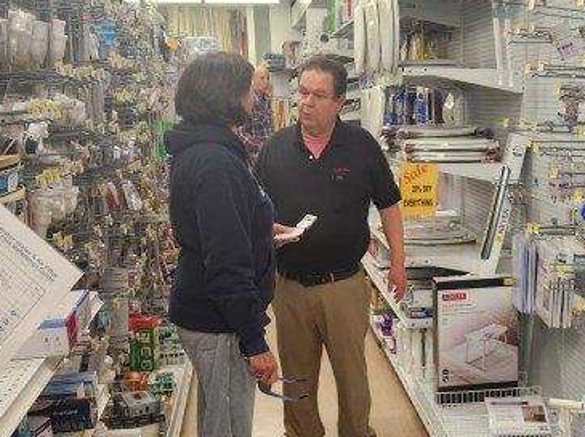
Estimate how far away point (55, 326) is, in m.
1.540
